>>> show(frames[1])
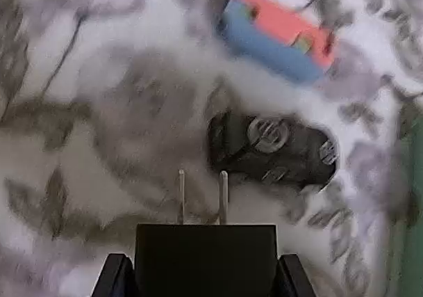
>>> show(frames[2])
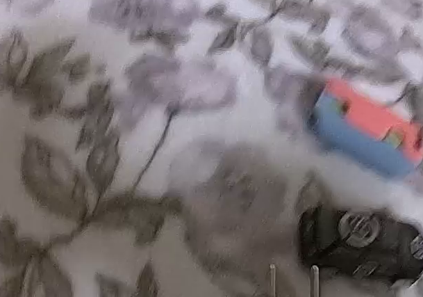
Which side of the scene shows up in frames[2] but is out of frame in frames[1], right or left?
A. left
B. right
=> A
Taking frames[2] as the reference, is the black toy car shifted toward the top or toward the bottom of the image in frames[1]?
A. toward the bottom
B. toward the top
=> B
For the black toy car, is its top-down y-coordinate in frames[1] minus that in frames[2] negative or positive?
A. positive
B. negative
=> B
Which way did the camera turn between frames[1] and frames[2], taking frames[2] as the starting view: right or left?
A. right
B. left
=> A
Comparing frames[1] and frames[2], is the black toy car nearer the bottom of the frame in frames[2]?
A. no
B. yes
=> B
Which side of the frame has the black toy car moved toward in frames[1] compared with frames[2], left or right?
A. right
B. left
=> B
